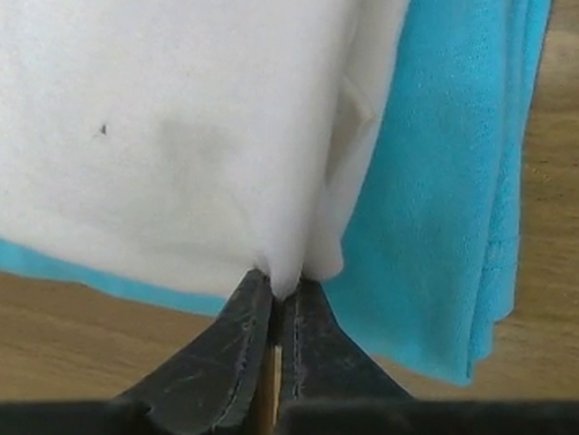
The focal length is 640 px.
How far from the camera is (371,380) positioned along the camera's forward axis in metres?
0.083

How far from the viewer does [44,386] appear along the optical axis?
0.245 meters

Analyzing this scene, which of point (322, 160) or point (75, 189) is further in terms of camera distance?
point (75, 189)

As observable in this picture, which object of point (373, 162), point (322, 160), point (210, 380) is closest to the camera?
point (210, 380)

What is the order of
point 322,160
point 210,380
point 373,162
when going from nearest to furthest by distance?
point 210,380, point 322,160, point 373,162

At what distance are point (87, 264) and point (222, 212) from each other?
4.9cm

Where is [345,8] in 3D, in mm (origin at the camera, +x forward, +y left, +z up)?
(117, -10, 38)

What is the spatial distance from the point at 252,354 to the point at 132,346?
0.133m

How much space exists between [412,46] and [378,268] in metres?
0.053

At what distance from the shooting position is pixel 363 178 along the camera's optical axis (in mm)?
140

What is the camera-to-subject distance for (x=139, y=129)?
0.464ft

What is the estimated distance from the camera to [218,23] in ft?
0.423

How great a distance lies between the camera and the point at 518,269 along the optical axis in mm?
155

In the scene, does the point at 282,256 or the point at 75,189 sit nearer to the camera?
the point at 282,256

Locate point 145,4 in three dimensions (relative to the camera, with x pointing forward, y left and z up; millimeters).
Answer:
(135, 30, 45)

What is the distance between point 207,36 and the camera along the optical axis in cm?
13.1

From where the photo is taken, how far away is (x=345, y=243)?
0.158 m

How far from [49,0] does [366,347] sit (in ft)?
0.371

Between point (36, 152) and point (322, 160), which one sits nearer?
point (322, 160)

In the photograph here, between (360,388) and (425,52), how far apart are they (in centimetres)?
8.0

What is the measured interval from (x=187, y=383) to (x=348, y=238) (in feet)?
0.265

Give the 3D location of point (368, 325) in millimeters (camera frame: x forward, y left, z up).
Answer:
(162, -20, -27)

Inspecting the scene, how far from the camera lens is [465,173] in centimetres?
13.6
